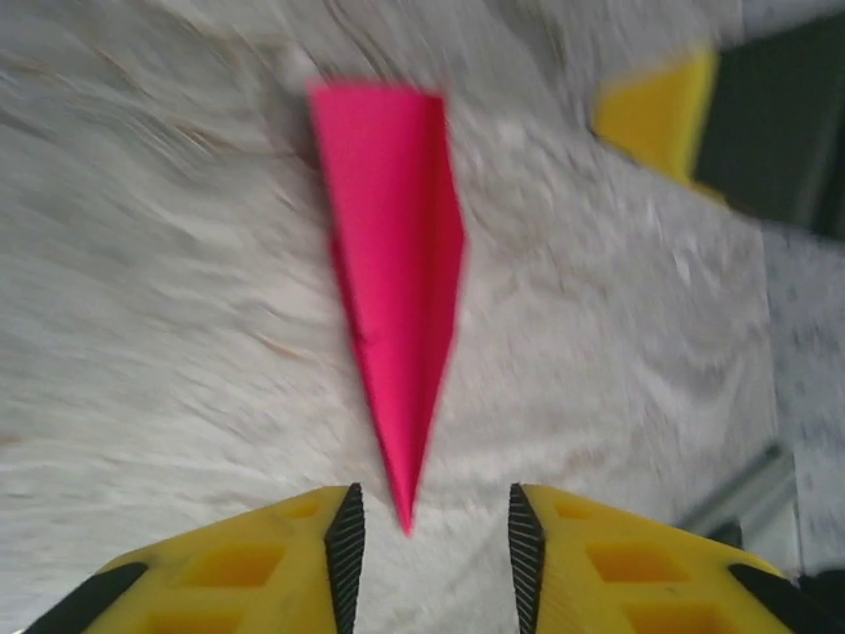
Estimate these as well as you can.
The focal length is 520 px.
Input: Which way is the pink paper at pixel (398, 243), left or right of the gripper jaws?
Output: left
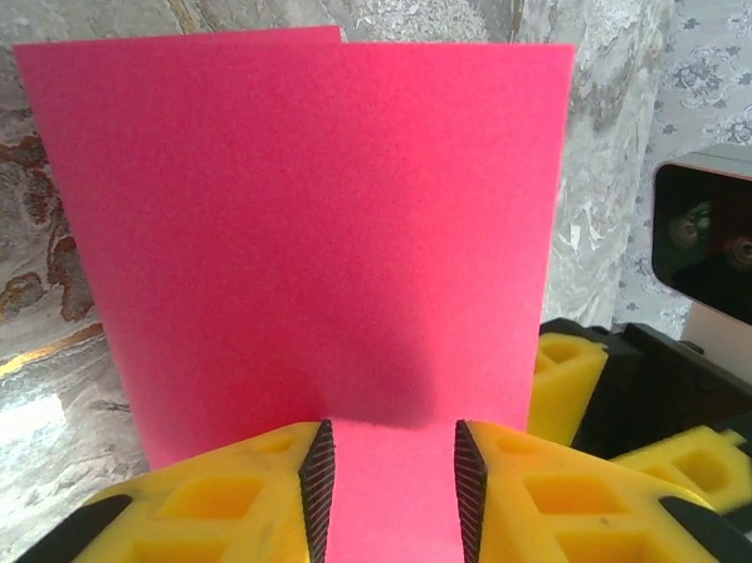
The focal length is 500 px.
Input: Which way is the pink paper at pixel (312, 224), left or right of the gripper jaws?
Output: left
